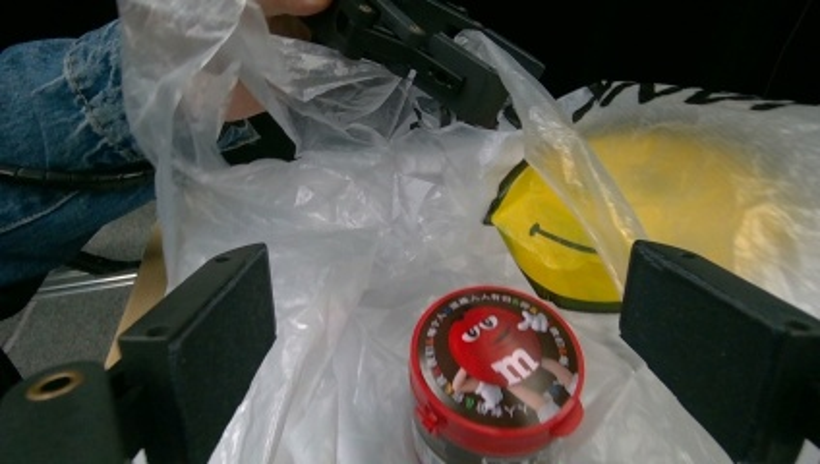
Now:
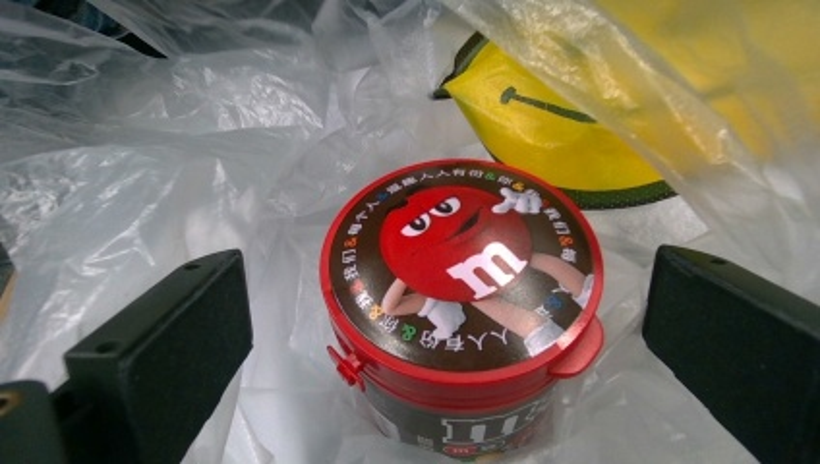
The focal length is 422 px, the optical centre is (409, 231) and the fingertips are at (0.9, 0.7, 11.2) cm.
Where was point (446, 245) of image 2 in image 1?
[490, 349]
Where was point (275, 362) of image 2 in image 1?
[342, 413]
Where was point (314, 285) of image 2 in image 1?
[378, 360]
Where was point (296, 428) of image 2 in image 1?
[352, 460]
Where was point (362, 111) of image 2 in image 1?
[425, 214]
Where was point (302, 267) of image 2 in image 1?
[364, 341]
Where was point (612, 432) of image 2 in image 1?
out of view
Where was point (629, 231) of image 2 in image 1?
[609, 329]
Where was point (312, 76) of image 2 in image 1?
[386, 175]
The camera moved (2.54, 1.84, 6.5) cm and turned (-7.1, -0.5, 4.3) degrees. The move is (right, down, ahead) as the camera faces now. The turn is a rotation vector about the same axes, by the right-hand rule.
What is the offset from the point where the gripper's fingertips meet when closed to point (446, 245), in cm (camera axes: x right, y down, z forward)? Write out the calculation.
Same point in image 1: (490, 349)
Lens distortion: small
Corrected for the turn = (490, 349) rotated by (7.1, 0.5, -4.3) degrees = (498, 288)
Parallax in x = 498 - 446 = 52 px
Pixels from centre = 498 - 409 = 89 px
Depth = (focal length * move right - pixels from centre * move ahead) / parallax = (422 * 2.54 - 89 * 6.5) / 52 = (1071.88 - 578.5) / 52 = 493.38 / 52 = 9.5 cm
Right of the camera = (x - centre x) * depth / focal length = (446 - 409) * 9.5 / 422 = 0.8 cm
Down from the camera = (y - centre y) * depth / focal length = (245 - 231) * 9.5 / 422 = 0.3 cm
From the fingertips = (right, down, depth) - fingertips = (0.8, 0.3, 9.5) - (0.9, 0.7, 11.2) = (-0.1, -0.4, -1.7) cm
Between the fingers? yes
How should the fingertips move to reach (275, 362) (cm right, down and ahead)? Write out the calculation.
Same point in image 1: (342, 413)
Lens distortion: small
Corrected for the turn = (342, 413) rotated by (7.1, 0.5, -4.3) degrees = (360, 358)
Parallax in x = 360 - 275 = 85 px
Pixels from centre = 360 - 409 = -49 px
Depth = (focal length * move right - pixels from centre * move ahead) / parallax = (422 * 2.54 - (-49) * 6.5) / 85 = (1071.88 - (-318.5)) / 85 = 1390.38 / 85 = 16.4 cm
Right of the camera = (x - centre x) * depth / focal length = (275 - 409) * 16.4 / 422 = -5.2 cm
Down from the camera = (y - centre y) * depth / focal length = (362 - 231) * 16.4 / 422 = 5.1 cm
From the fingertips = (right, down, depth) - fingertips = (-5.2, 5.1, 16.4) - (0.9, 0.7, 11.2) = (-6.1, 4.4, 5.2) cm
Between the fingers? no
